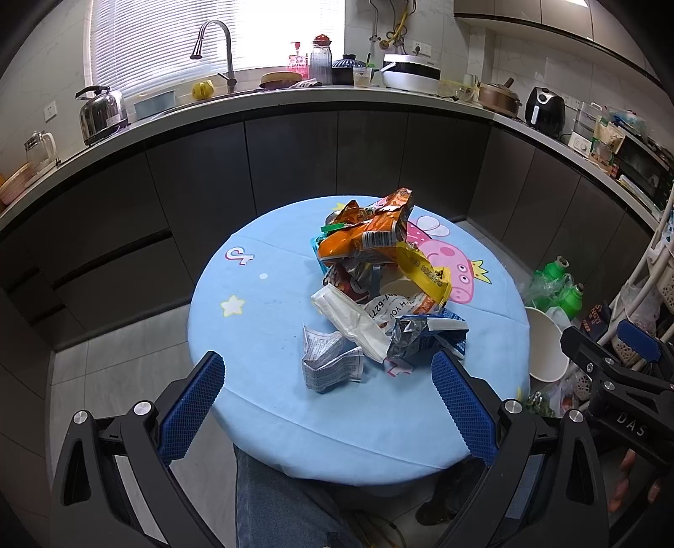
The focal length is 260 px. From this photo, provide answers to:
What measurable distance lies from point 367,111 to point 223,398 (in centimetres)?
101.7

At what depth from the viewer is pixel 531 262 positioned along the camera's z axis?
1210mm

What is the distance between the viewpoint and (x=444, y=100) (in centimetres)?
90.3

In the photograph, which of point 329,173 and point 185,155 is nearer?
point 185,155

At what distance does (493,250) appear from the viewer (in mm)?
1400

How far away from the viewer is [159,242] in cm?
81.0

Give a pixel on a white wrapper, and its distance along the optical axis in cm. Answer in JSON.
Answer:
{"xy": [350, 316], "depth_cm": 31.0}

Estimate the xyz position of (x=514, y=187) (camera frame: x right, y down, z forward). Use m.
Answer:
(1.068, -0.562, 1.162)

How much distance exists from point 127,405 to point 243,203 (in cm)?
93.0

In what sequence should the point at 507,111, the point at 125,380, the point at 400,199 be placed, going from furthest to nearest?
1. the point at 507,111
2. the point at 125,380
3. the point at 400,199

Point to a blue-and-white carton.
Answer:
(426, 337)

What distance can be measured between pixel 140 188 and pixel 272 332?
0.744m

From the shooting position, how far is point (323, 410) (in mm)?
261

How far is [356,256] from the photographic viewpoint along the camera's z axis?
313 mm

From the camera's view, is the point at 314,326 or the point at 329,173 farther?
the point at 329,173

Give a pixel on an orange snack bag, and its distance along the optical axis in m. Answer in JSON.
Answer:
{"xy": [367, 236], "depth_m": 0.286}

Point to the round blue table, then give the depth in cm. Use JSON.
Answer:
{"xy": [270, 320], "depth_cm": 34.8}

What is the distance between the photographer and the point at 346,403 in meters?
0.268

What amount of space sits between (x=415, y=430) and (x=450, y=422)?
0.147 ft

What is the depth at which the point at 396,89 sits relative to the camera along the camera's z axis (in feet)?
3.379

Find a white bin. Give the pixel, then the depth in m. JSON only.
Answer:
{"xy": [546, 341], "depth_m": 0.469}

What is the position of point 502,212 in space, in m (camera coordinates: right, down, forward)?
(1.060, -0.440, 1.307)

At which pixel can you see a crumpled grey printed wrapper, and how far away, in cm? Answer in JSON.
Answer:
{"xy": [331, 360], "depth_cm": 26.9}
